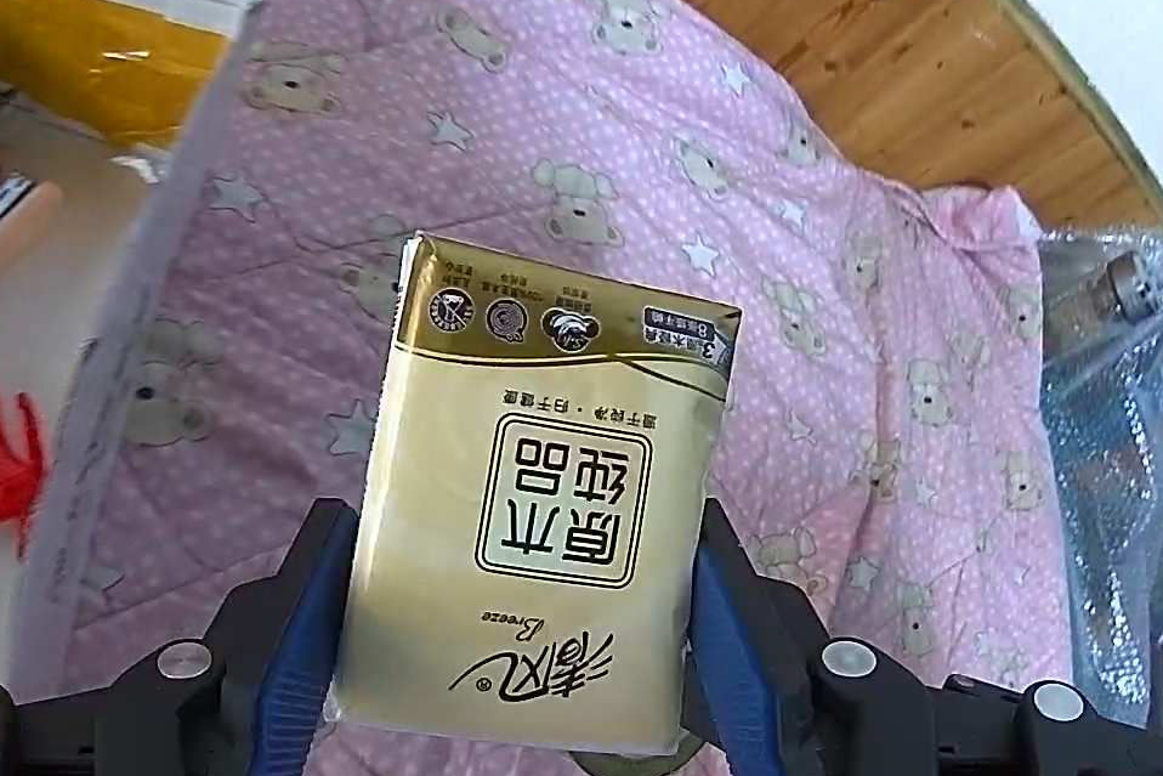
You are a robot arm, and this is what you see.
<question>I want the one farther from the camera, the labelled packet located at [551, 406] or the pink quilt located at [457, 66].
A. the labelled packet B. the pink quilt</question>
<answer>B</answer>
<question>Determine the physical width of the labelled packet located at [551, 406].
A. 16.5 centimetres B. 4.8 centimetres C. 30.5 centimetres D. 8.9 centimetres</question>
<answer>B</answer>
